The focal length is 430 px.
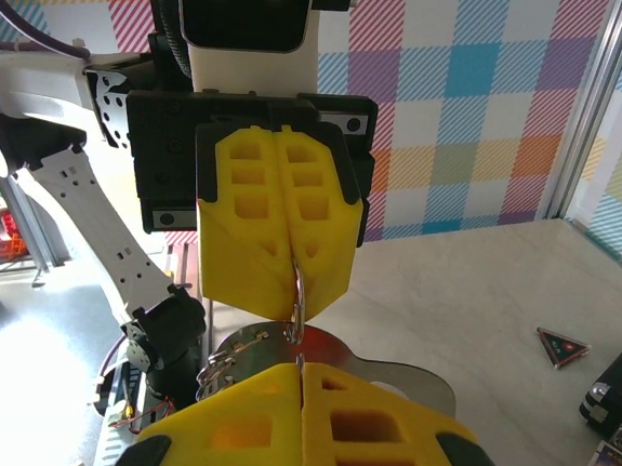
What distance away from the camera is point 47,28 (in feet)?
1.89

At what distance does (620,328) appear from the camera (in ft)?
2.10

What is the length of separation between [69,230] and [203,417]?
1.476 ft

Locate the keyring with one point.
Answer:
[298, 284]

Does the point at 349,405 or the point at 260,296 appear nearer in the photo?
the point at 349,405

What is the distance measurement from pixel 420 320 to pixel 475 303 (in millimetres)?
102

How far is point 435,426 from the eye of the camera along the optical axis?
6.6 cm

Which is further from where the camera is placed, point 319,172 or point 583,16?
point 583,16

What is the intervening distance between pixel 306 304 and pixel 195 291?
63.2cm

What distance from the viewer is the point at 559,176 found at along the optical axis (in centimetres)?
88.6

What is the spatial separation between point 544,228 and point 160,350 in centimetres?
75.6

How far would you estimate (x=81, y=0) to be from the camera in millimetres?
566

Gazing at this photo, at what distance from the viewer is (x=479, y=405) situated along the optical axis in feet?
1.76

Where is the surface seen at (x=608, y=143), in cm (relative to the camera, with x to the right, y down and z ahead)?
(54.7, -16.5, 79.6)

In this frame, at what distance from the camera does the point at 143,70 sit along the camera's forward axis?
269mm

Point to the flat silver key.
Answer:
(397, 371)

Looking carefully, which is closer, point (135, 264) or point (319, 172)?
point (319, 172)

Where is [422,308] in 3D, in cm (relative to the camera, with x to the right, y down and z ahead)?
(17.5, 11.9, 67.5)

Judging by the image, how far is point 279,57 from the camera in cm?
16.1
